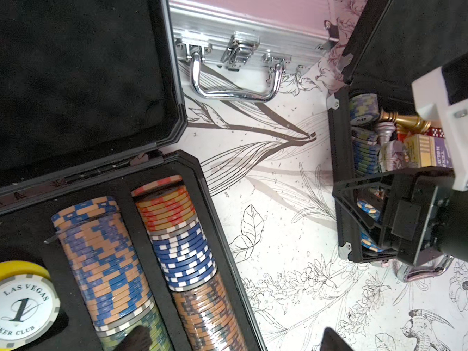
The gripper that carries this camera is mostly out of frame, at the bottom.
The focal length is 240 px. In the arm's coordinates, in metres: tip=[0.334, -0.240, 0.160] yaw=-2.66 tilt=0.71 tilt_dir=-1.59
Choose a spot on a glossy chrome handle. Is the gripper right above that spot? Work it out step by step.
Glossy chrome handle: at (224, 94)
Going straight down, the gripper lands at: (193, 296)
Gap right in the picture ≈ 0.040 m
Gap up in the picture ≈ 0.184 m
Picture right, in the arm's axes = (cos(yaw), sin(yaw)) = (cos(-2.66), sin(-2.66)) = (-0.886, -0.463)
Picture up, in the arm's axes = (-sin(yaw), cos(yaw)) = (0.463, -0.886)
Move = gap right * picture right + gap up * picture up = 0.040 * (-0.886, -0.463) + 0.184 * (0.463, -0.886) = (0.050, -0.182) m
Goal = tip + move = (0.334, -0.240) + (0.050, -0.182) = (0.384, -0.422) m
Length of the move = sqrt(0.050^2 + (-0.182)^2) = 0.189 m
Lined up (within 0.02 m)? 0.189 >= 0.02, so no
